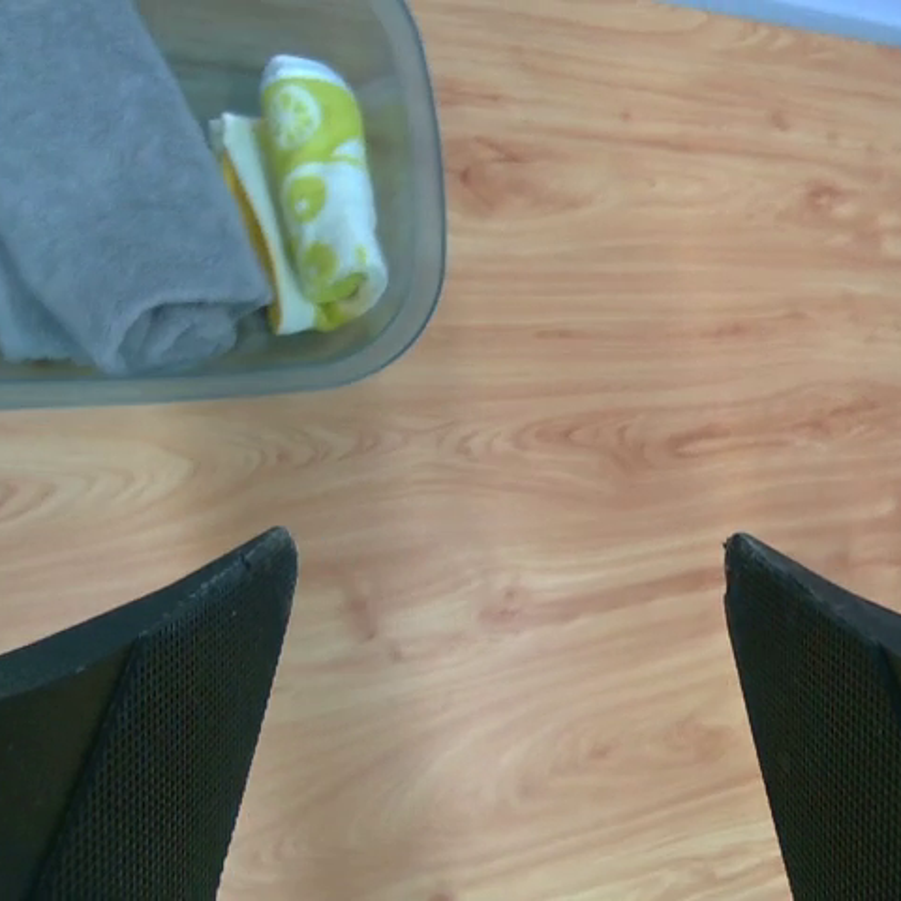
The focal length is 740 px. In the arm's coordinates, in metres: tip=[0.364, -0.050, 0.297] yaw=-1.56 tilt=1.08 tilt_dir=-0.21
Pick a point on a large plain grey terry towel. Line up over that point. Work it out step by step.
Large plain grey terry towel: pixel (53, 141)
Where the gripper would land: (317, 575)
Error right in the picture ~ -0.132 m
Error up in the picture ~ 0.177 m
Picture right, in the arm's axes = (cos(yaw), sin(yaw)) = (cos(-1.56), sin(-1.56)) = (0.011, -1.000)
Picture up, in the arm's axes = (-sin(yaw), cos(yaw)) = (1.000, 0.011)
Move = error right * picture right + error up * picture up = -0.132 * (0.011, -1.000) + 0.177 * (1.000, 0.011) = (0.176, 0.134) m
New position = tip + move = (0.364, -0.050) + (0.176, 0.134) = (0.540, 0.084) m
Length of the move = sqrt(0.176**2 + 0.134**2) = 0.221 m
Lined up to begin with (within 0.02 m)? 0.221 >= 0.02, so no
